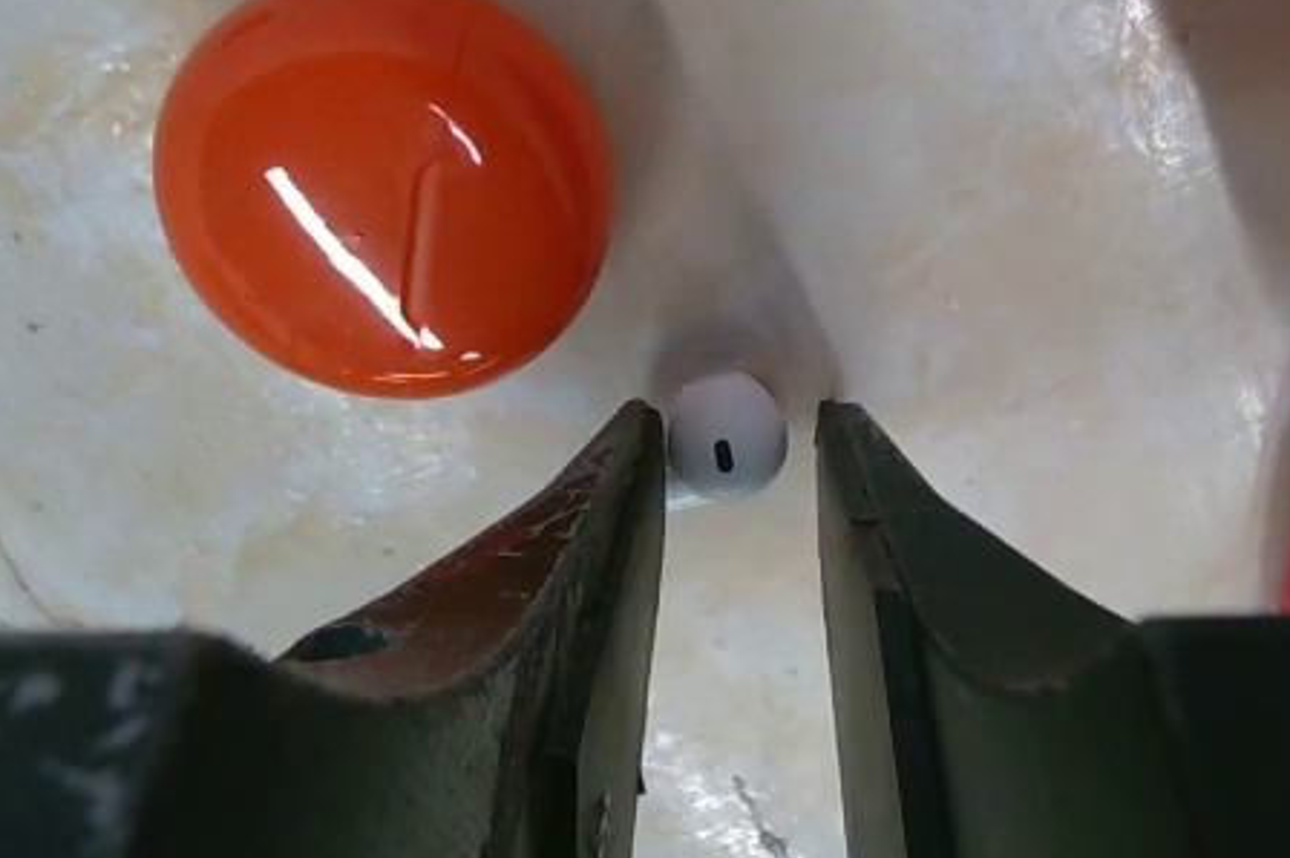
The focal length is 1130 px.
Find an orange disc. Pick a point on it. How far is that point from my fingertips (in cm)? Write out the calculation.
Where the fingertips would meet: pixel (746, 422), depth ~ 14.9 cm
Orange disc: pixel (387, 174), depth ~ 11.4 cm
Forward = object depth - fingertip depth = 11.4 - 14.9 = -3.5 cm
Right of the fingertips ~ -3.5 cm
Down from the fingertips ~ -3.0 cm
Straight-line distance = sqrt(forward**2 + right**2 + down**2) = sqrt((-3.5)**2 + (-3.5)**2 + (-3.0)**2) = 5.8 cm
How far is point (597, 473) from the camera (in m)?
0.114
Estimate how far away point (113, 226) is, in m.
0.139
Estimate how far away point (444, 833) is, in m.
0.053
